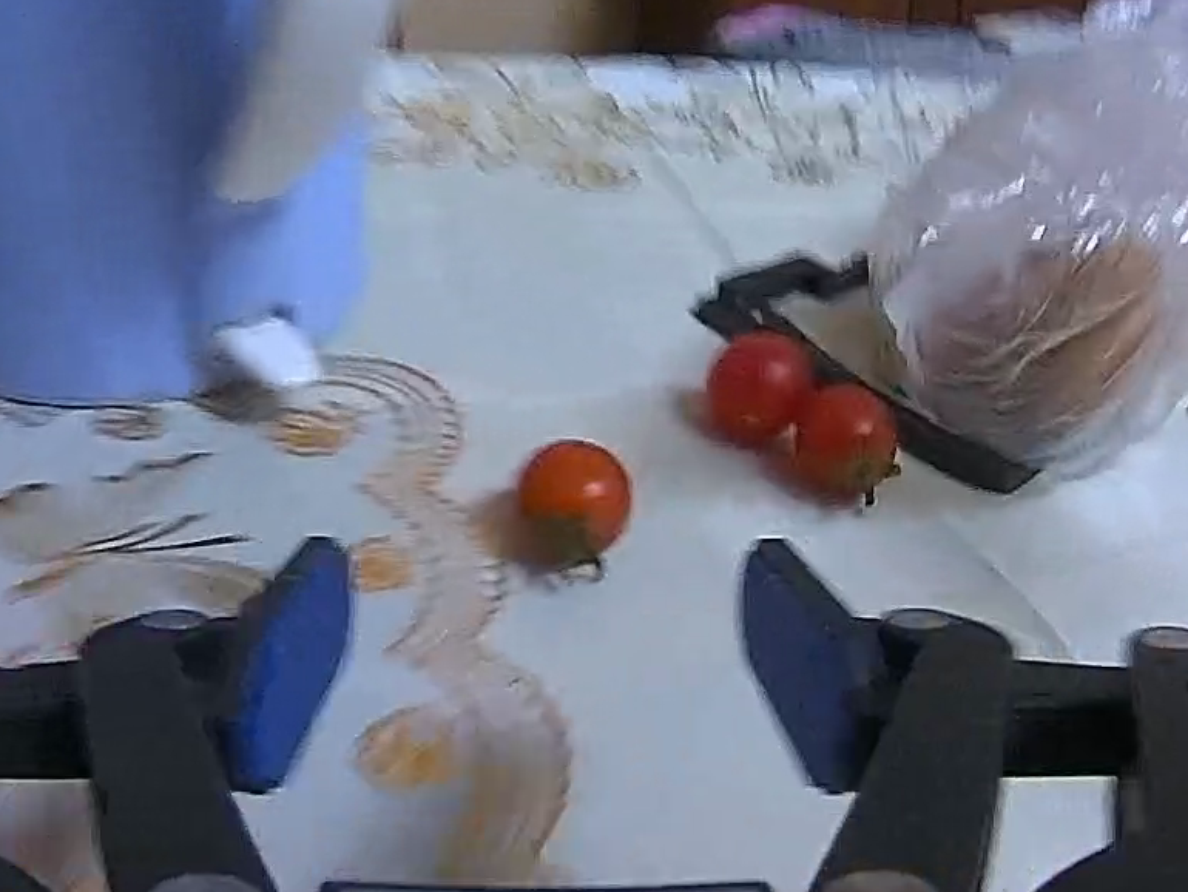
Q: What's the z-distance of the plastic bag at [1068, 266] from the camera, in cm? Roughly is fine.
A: 23 cm.
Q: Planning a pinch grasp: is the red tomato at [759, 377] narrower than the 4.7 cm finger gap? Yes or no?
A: Yes.
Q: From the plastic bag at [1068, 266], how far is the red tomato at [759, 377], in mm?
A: 87 mm.
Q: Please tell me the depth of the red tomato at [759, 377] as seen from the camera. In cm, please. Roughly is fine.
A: 29 cm.
